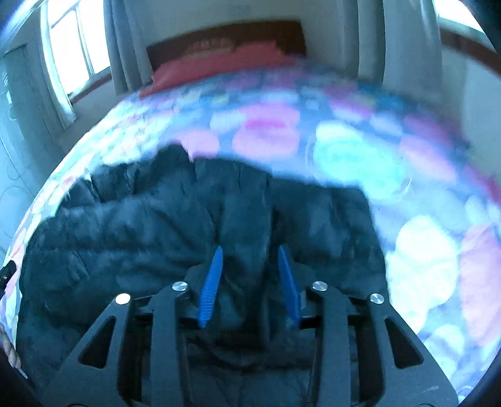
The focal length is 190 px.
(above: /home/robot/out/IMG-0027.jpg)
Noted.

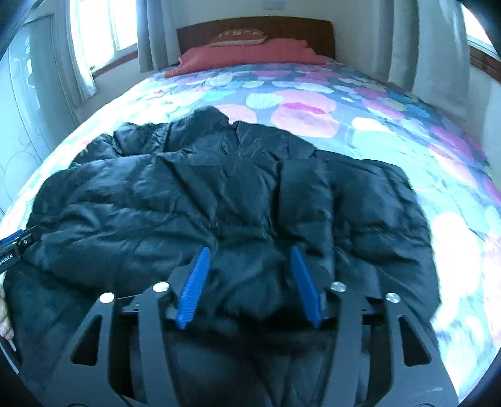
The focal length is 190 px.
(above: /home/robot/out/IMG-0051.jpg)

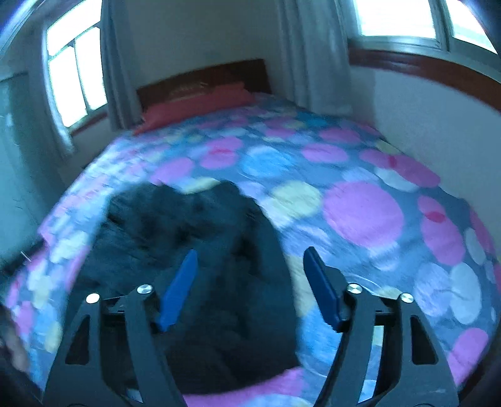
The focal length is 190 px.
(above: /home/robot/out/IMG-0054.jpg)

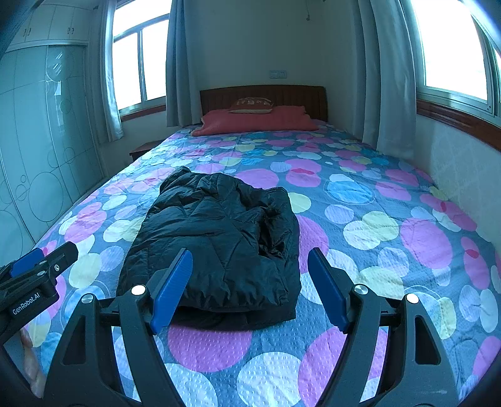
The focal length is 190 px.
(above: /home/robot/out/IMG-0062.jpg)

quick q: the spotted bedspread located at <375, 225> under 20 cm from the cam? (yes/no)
no

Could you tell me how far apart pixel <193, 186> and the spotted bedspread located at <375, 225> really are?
The 3D distance between pixel <193, 186> and the spotted bedspread located at <375, 225> comes to 42 cm.

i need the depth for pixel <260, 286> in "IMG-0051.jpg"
Along the camera's viewing axis, pixel <260, 286> in "IMG-0051.jpg" is 10 cm out.

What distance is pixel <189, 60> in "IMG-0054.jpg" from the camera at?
Pixel <189, 60> in "IMG-0054.jpg" has a depth from the camera of 135 cm.

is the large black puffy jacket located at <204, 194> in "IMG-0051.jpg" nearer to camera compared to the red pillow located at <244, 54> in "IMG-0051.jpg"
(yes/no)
yes

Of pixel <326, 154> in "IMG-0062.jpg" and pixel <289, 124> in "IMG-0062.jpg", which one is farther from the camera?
As for pixel <289, 124> in "IMG-0062.jpg" and pixel <326, 154> in "IMG-0062.jpg", the farther away is pixel <289, 124> in "IMG-0062.jpg".

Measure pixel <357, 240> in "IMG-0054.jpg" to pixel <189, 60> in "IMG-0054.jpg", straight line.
The estimated distance from pixel <189, 60> in "IMG-0054.jpg" to pixel <357, 240> in "IMG-0054.jpg" is 189 cm.

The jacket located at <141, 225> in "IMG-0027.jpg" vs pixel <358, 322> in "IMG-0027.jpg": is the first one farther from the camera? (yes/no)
yes

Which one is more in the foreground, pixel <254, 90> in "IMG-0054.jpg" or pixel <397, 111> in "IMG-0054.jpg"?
Checking pixel <254, 90> in "IMG-0054.jpg" against pixel <397, 111> in "IMG-0054.jpg", the one with less depth is pixel <397, 111> in "IMG-0054.jpg".

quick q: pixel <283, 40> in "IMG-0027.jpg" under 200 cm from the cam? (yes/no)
yes

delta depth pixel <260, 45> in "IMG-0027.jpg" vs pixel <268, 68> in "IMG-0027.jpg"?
From the camera, pixel <260, 45> in "IMG-0027.jpg" is more distant than pixel <268, 68> in "IMG-0027.jpg" by 16 cm.

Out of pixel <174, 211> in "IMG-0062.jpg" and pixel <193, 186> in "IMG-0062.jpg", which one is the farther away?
Comparing how far pixel <174, 211> in "IMG-0062.jpg" and pixel <193, 186> in "IMG-0062.jpg" are from the camera, the farther is pixel <193, 186> in "IMG-0062.jpg".

